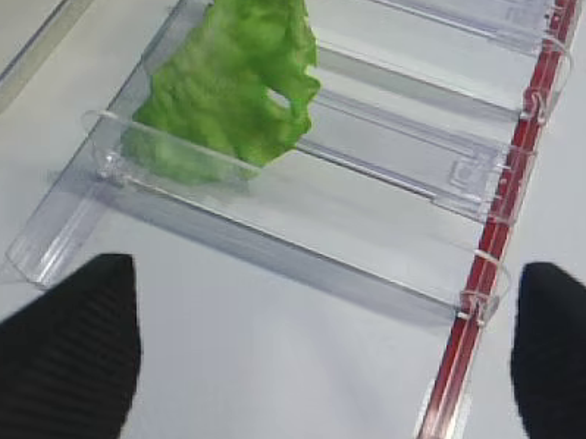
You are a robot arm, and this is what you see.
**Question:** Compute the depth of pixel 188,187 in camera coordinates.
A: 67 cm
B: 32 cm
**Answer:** B

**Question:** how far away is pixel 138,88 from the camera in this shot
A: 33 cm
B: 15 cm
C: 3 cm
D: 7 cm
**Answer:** A

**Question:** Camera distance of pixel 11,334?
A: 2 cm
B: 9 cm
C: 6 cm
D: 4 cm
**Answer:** B

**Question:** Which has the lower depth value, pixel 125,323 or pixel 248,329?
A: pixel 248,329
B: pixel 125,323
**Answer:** B

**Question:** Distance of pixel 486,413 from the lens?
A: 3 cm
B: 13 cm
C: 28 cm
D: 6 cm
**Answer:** C

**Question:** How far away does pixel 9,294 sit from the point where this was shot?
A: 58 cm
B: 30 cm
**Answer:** B

